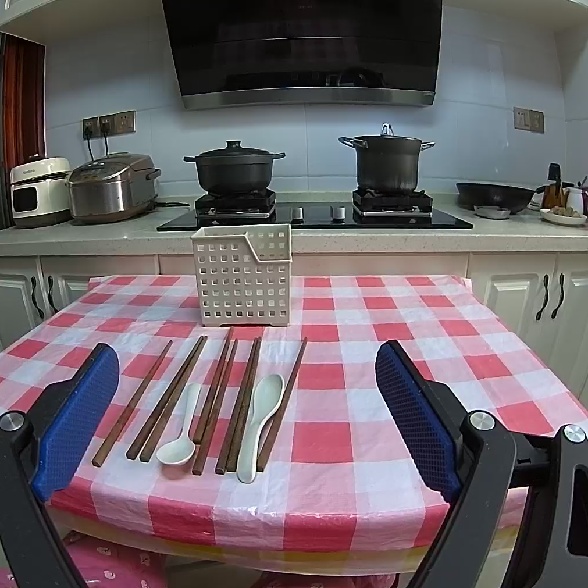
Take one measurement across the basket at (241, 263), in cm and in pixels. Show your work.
Actual size ≈ 14.2 cm
Edge pixels: (197, 277), (290, 274)
Apparent size = √((290 - 197)² + (277 - 274)²) = 93 px
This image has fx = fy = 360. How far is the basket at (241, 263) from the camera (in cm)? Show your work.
Distance = focal length · actual size / apparent size = 360 · 14.2 / 93 = 55.0 cm
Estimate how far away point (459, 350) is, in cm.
42.5
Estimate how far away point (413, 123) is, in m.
1.199
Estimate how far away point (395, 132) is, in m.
1.220
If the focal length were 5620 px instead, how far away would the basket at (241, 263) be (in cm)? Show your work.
Distance = focal length · actual size / apparent size = 5620 · 14.2 / 93 = 858.1 cm
